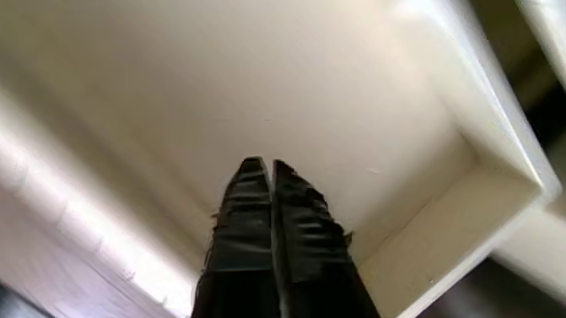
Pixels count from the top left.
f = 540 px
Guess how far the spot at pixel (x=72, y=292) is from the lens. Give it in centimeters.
65.8
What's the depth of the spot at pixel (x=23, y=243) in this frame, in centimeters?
61.9
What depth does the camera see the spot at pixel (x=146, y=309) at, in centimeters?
70.7
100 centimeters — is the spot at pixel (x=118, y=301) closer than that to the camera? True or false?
true
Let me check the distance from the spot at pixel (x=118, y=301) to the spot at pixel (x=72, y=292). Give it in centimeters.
6.2
